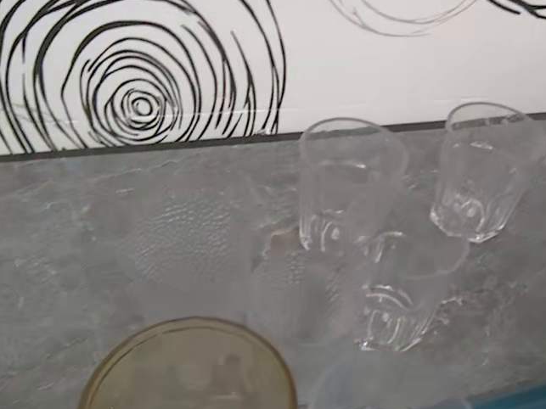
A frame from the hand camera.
- Tell me how far into the scene the spot at [537, 337] sits, measured from the camera. Report lengths in mm.
- The camera is 431 millimetres from the spot at [537, 337].
- Tell me how far into the scene the spot at [171, 69] sits, measured from the camera. Report lengths in mm.
- The camera is 587 millimetres from the spot at [171, 69].
- Tell me how far into the scene the spot at [385, 339] sits, measured from the camera. Report lengths in mm.
- The camera is 419 millimetres from the spot at [385, 339].
- Tell me how far into the scene the spot at [110, 152] sits, measured from the camera. Report lengths in mm.
- The camera is 615 millimetres from the spot at [110, 152].
- Tell me how far into the scene the spot at [84, 310] sits, measured from the camera. Report lengths in mm.
- The camera is 425 millimetres from the spot at [84, 310].
